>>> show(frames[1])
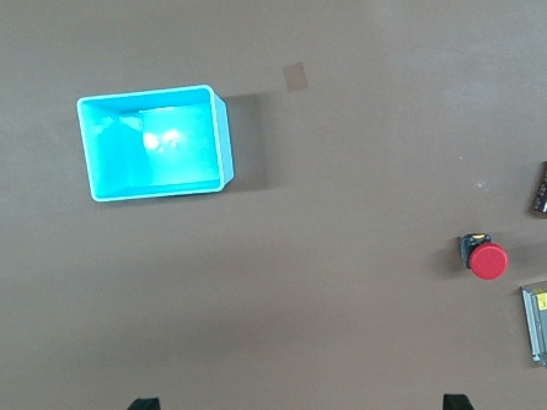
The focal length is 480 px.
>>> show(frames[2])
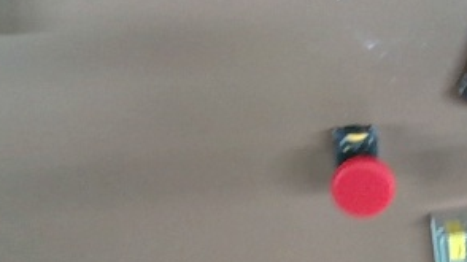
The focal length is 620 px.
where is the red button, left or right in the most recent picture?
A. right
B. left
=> A.
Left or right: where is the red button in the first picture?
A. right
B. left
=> A.
